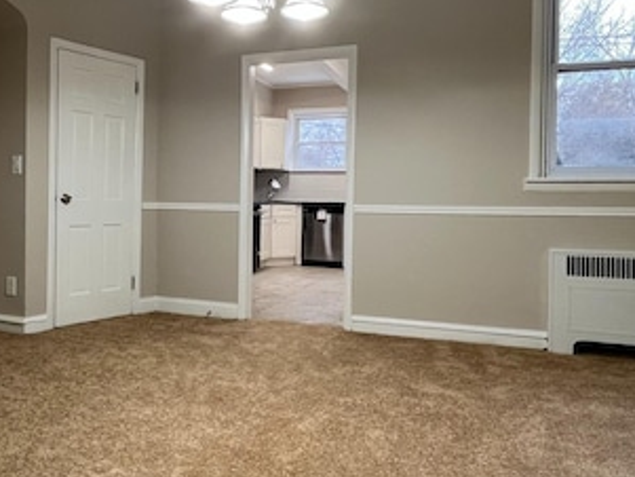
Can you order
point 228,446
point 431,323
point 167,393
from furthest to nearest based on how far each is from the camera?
point 431,323 → point 167,393 → point 228,446

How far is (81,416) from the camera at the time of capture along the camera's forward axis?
2519 mm

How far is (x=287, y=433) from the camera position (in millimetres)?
2464

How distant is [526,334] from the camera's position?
3971 millimetres

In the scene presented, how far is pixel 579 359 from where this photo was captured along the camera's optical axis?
3.76 m

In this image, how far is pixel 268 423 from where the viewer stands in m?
2.57

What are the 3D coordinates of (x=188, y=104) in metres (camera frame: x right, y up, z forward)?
(-1.09, 1.12, 4.69)

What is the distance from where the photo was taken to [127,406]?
2.67 metres

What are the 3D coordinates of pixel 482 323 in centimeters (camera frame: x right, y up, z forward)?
(106, -55, 407)

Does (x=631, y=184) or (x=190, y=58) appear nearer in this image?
(x=631, y=184)

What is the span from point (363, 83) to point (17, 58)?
7.95 feet

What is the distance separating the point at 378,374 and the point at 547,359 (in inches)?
43.7

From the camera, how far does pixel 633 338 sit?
377 centimetres

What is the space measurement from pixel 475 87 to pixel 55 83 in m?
2.90

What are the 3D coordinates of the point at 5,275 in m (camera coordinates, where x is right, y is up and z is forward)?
(-2.19, -0.25, 3.88)

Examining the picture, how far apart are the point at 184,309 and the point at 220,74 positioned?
76.5 inches

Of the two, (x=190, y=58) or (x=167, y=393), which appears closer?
(x=167, y=393)

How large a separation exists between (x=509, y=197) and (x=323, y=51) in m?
1.66

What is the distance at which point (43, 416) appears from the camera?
2497 millimetres

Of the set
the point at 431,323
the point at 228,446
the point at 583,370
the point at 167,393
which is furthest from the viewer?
the point at 431,323

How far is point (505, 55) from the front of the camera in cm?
392

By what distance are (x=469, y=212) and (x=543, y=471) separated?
6.80 feet

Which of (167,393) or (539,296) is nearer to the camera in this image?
(167,393)
